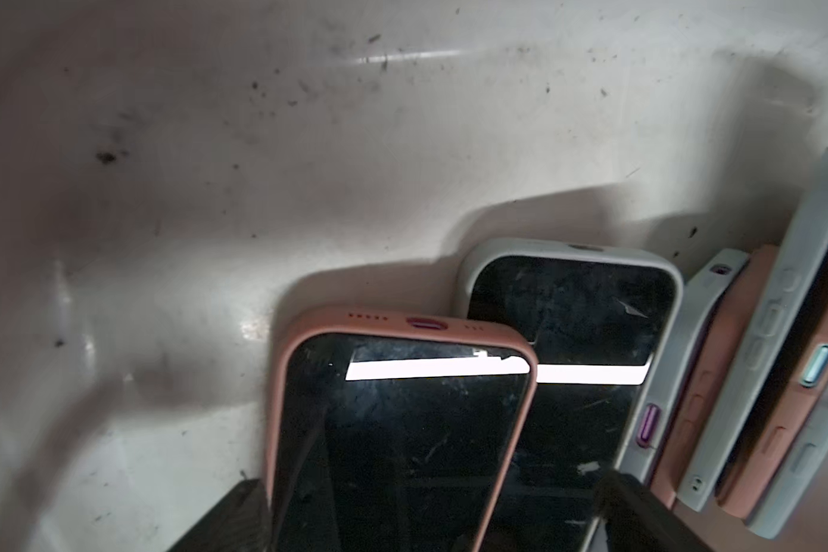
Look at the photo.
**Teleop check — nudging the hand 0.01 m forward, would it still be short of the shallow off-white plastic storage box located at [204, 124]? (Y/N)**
Y

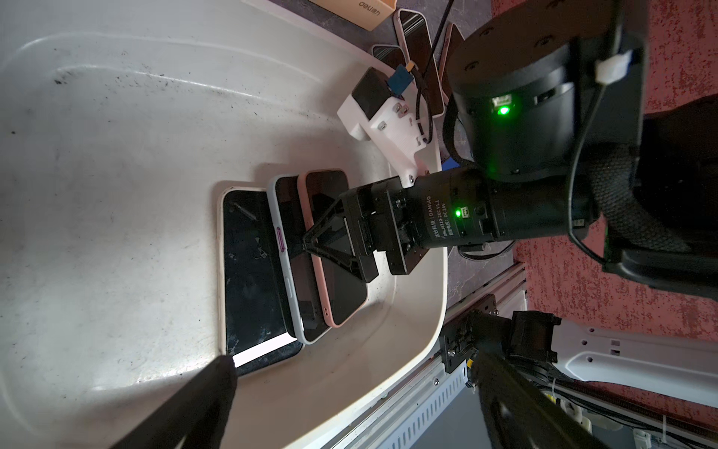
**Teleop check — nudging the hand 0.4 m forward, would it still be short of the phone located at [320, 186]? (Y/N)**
N

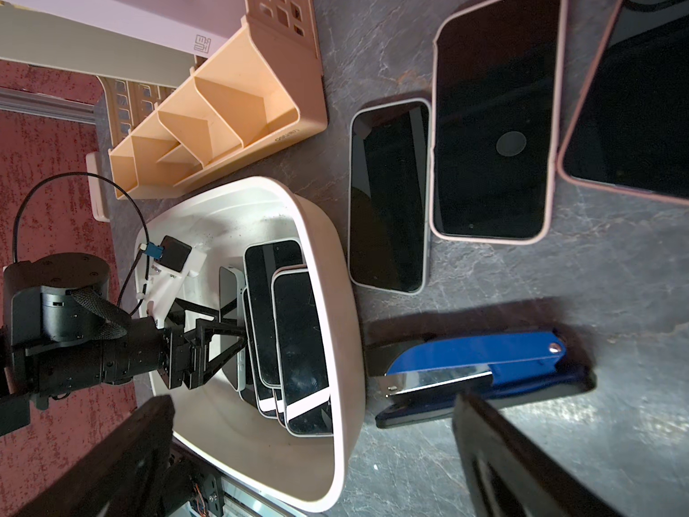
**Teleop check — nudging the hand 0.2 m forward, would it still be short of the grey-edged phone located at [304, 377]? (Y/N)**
N

